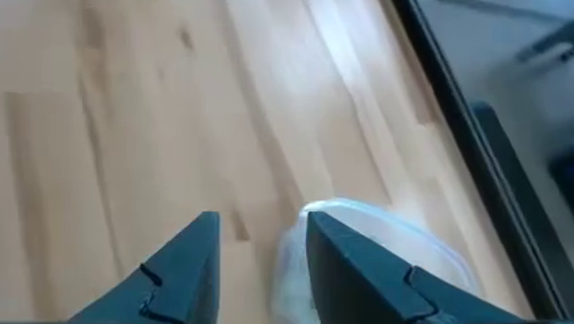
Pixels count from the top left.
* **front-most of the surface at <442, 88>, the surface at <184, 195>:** The surface at <184, 195>
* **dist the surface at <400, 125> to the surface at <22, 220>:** 0.327 metres
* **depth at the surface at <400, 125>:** 0.425 metres
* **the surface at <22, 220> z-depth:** 0.210 metres
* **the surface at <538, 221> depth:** 2.185 metres
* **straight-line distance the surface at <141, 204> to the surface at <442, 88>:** 0.346 metres
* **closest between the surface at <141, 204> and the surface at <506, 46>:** The surface at <141, 204>
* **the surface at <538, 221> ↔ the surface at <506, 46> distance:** 1.141 metres
